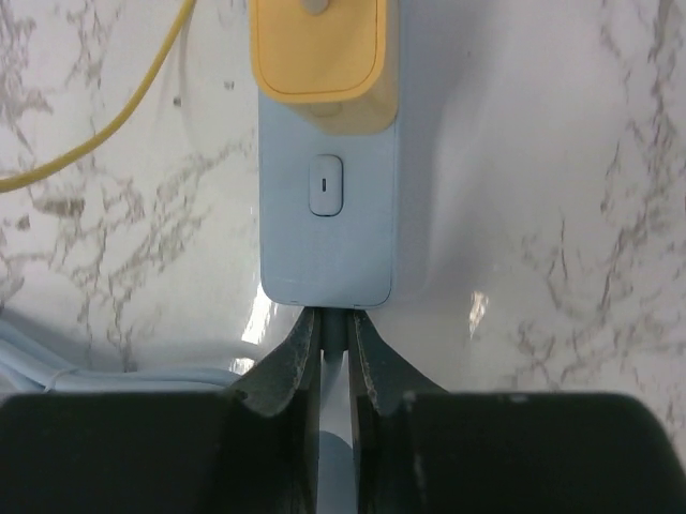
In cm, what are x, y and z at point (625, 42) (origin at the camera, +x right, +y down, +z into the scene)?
(8.9, -6.8, 13.0)

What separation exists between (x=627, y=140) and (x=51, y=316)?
0.24 meters

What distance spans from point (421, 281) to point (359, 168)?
0.162 ft

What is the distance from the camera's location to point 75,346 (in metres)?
0.19

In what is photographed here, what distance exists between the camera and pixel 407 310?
0.15 meters

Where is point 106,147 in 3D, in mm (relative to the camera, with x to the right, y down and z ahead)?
(-97, -46, 172)

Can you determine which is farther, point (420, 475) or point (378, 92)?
point (378, 92)

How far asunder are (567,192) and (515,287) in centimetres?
3.6

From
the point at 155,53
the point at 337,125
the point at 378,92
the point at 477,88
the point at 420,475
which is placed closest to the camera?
the point at 420,475

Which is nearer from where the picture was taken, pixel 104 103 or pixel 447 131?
pixel 447 131

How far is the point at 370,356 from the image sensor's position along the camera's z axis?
0.10 metres

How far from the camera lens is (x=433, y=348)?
0.15 metres

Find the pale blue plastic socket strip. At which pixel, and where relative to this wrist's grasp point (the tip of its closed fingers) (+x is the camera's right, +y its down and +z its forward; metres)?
(354,214), offset (0.006, -0.034, -0.019)

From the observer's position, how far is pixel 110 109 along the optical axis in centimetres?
16.9

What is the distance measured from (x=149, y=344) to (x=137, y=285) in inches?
1.02

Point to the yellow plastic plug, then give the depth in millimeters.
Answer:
[319, 54], 84 millimeters

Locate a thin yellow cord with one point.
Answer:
[125,112]

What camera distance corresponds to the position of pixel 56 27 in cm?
17.0

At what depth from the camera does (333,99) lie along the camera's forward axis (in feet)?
0.28

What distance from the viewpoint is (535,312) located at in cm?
14.5
